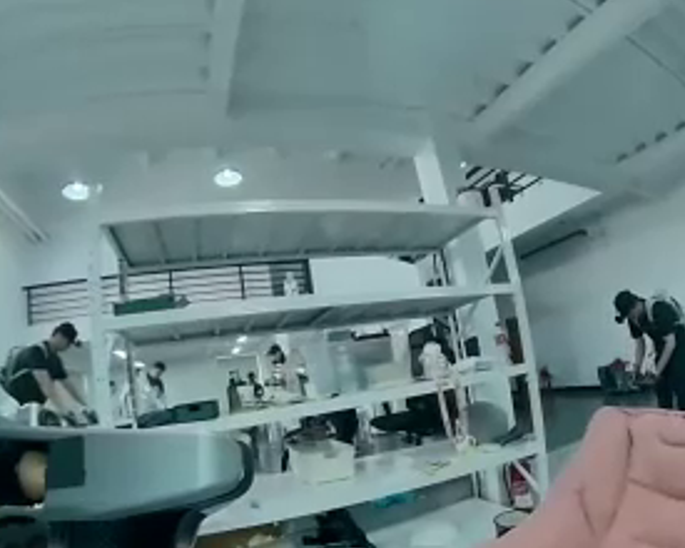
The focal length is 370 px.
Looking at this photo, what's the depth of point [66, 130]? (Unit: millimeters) 1981 millimeters.
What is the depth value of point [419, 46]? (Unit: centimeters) 220.2 centimeters.
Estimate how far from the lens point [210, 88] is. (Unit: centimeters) 203.4 centimeters.
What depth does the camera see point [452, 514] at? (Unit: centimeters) 192.6 centimeters.
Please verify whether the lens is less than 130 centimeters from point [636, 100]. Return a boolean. False
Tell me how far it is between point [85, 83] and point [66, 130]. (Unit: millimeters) 320 millimeters.
